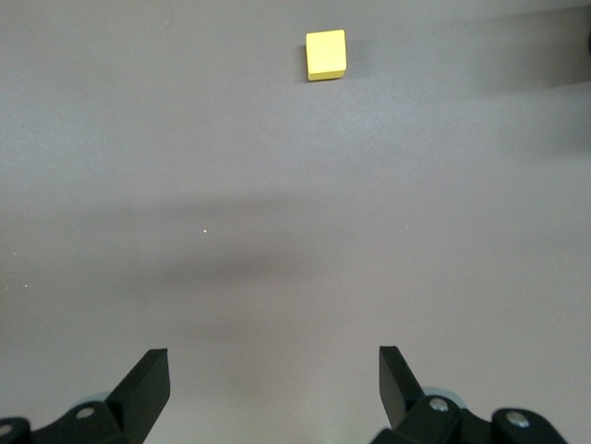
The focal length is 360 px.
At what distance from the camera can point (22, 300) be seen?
0.589 metres

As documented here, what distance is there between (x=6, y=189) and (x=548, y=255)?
33.31 inches

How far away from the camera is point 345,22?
1.605ft

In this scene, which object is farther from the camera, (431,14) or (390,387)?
(431,14)

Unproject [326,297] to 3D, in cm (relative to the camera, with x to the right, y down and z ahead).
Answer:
(4.6, 11.8, 57.0)

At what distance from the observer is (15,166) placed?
544 millimetres

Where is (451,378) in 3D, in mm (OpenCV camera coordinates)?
(256, 259, 592)

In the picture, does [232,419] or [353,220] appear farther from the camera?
[232,419]

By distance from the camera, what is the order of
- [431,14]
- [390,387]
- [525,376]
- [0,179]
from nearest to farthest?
[390,387] < [431,14] < [0,179] < [525,376]

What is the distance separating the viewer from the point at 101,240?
564 millimetres

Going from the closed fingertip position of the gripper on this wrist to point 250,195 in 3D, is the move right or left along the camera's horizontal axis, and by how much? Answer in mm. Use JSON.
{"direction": "left", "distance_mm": 60}

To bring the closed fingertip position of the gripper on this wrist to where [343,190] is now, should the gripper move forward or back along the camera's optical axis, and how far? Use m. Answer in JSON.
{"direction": "forward", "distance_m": 0.371}

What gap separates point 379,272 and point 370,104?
0.252 m

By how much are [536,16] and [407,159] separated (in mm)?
250

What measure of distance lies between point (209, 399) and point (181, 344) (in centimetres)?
11.1

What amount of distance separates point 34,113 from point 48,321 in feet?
1.106

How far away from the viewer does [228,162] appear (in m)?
0.533

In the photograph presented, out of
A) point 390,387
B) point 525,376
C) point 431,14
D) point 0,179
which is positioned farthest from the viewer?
point 525,376

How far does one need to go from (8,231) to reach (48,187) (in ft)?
0.340

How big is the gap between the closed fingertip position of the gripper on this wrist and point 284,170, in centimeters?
39.4

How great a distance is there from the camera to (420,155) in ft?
1.709

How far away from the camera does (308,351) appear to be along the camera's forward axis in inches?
23.25

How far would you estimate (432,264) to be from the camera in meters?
0.553

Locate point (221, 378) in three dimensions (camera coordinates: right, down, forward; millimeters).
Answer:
(-131, 264, 607)

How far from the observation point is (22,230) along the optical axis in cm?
56.5

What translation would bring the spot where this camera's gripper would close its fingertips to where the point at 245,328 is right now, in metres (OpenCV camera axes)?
(-0.076, 0.113, 0.423)
